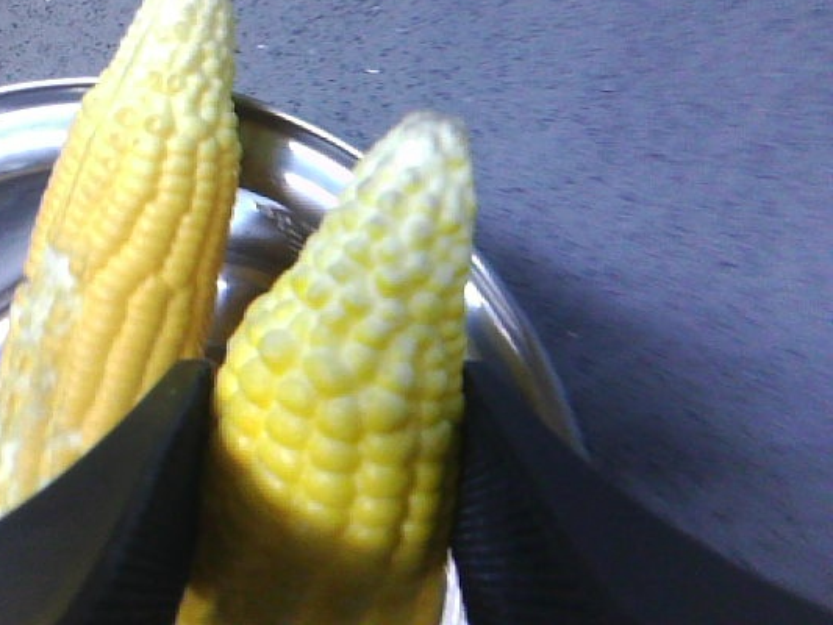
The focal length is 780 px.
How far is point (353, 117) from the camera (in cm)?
34.7
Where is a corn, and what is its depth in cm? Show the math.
Position in the image: (330, 475)
Opposite edges: (227, 359), (459, 386)
Apparent span = sqrt((459 - 227)**2 + (386 - 359)**2) = 234 px
Real span ~ 3.3 cm
Distance from the camera = focal length * real span / apparent span = 780 * 3.3 / 234 = 11.0 cm
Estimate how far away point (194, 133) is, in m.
0.16
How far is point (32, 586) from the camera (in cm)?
6.2
